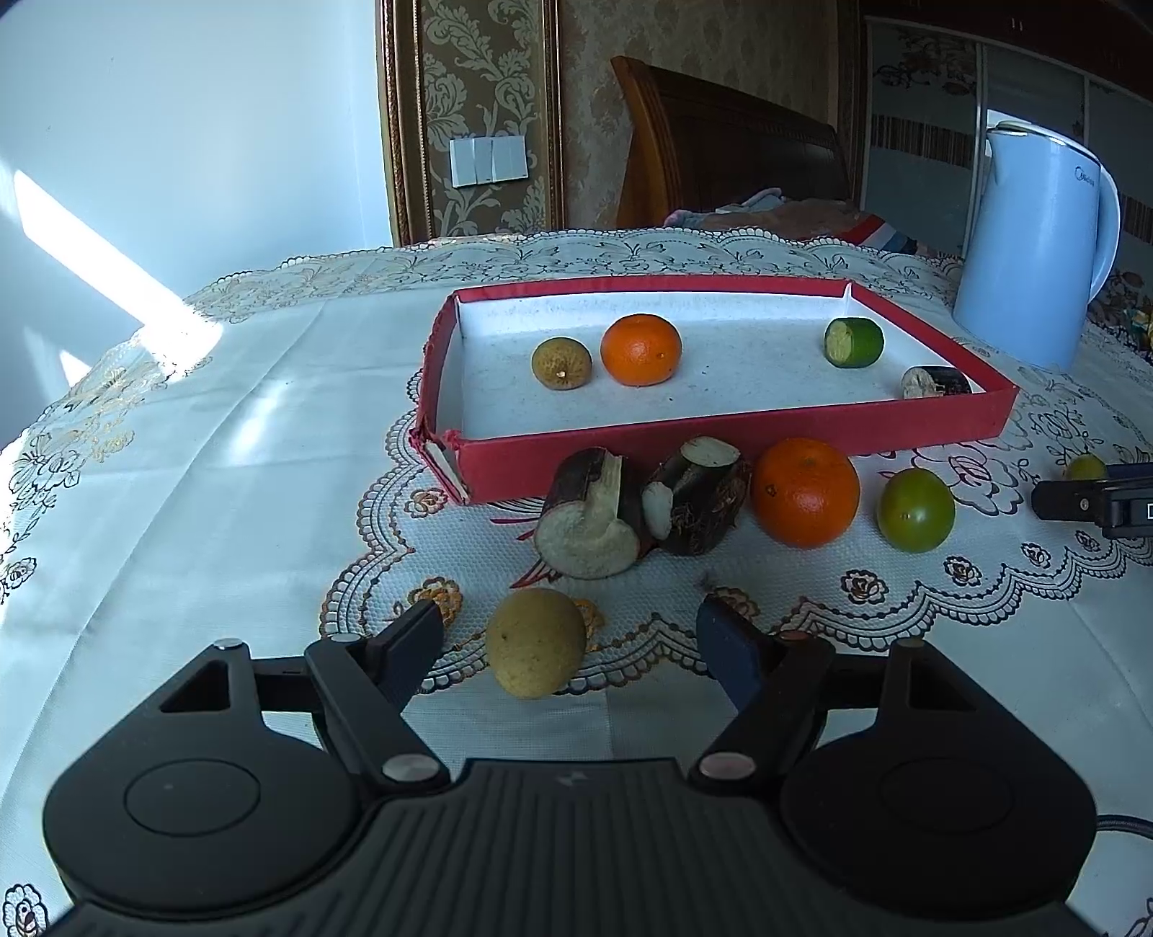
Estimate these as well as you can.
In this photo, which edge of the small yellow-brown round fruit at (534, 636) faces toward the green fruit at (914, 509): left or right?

Right.

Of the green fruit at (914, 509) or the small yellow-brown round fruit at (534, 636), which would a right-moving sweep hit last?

The green fruit.

